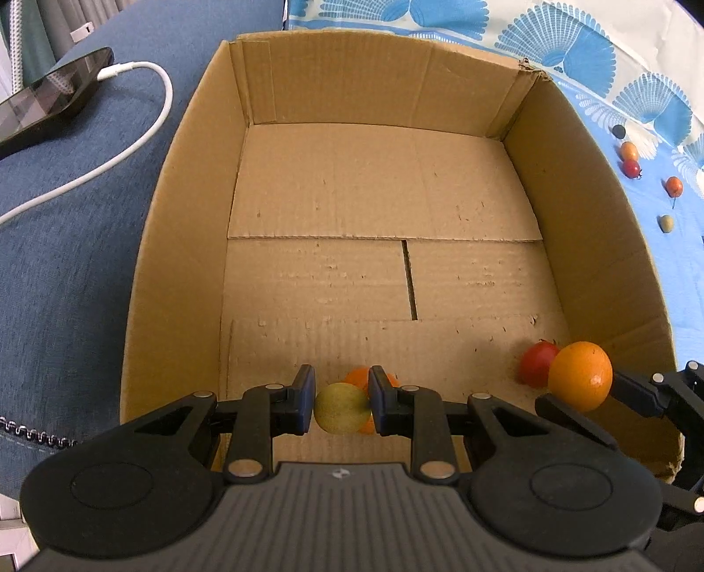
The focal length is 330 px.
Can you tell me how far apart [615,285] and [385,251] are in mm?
175

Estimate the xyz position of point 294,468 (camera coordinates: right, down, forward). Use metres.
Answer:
(-0.010, 0.036, 0.060)

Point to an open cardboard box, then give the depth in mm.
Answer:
(185,229), 159 mm

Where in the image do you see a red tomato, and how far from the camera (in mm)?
(537,362), 189 mm

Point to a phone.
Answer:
(48, 101)

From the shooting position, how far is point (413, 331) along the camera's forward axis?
220 millimetres

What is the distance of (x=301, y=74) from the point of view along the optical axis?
228mm

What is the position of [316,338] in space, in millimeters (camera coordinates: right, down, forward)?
(-18, 29, 213)

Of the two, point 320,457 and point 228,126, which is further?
point 228,126

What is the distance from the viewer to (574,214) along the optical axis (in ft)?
0.680

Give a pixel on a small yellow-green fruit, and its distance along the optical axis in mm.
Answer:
(341, 409), 131 mm

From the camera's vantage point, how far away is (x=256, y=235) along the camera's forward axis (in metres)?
0.234

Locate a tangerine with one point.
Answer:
(359, 378)

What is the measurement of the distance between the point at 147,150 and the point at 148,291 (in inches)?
3.73

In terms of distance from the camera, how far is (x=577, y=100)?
15.45 inches

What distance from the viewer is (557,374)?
136 mm

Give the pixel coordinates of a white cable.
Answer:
[130, 149]

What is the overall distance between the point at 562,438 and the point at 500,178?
0.903 ft

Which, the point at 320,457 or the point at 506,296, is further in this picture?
the point at 506,296

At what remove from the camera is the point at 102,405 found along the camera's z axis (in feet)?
0.418

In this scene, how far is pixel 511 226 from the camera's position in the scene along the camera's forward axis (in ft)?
0.832

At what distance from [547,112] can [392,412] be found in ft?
0.934

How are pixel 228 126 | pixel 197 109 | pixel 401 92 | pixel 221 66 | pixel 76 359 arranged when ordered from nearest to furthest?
pixel 76 359
pixel 197 109
pixel 221 66
pixel 228 126
pixel 401 92
